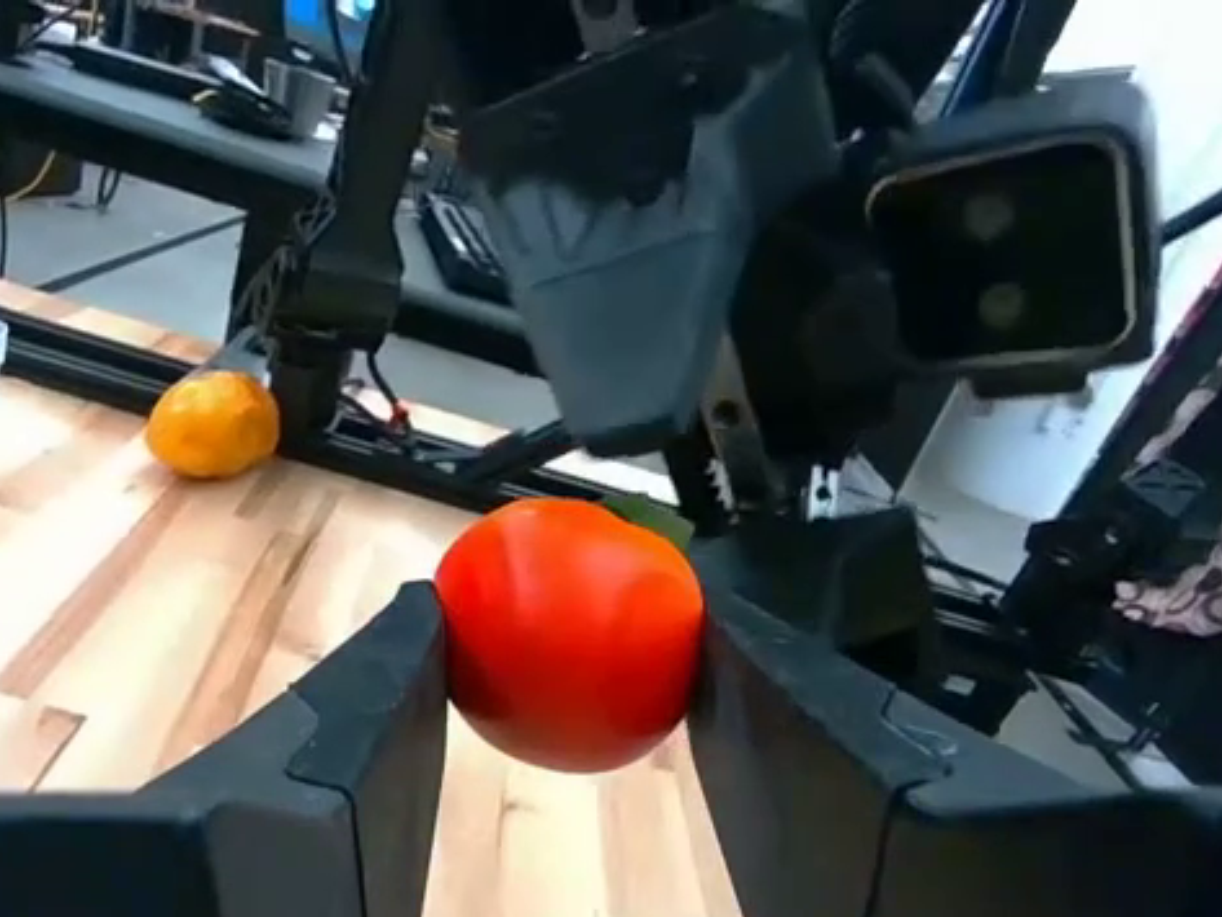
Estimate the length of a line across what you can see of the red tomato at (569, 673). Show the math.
Physical size ≈ 3.1 cm
Endpoints: (569, 499), (569, 771)
Size in the image = 771 − 499 = 272 px
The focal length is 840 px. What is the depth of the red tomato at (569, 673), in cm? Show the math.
Depth = focal length × physical size / size in the image = 840 × 3.1 / 272 = 9.6 cm
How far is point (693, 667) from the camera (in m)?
0.096
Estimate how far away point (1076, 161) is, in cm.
14.7
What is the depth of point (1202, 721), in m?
2.091
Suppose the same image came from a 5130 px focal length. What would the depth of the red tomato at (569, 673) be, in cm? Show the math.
Depth = focal length × physical size / size in the image = 5130 × 3.1 / 272 = 58.5 cm
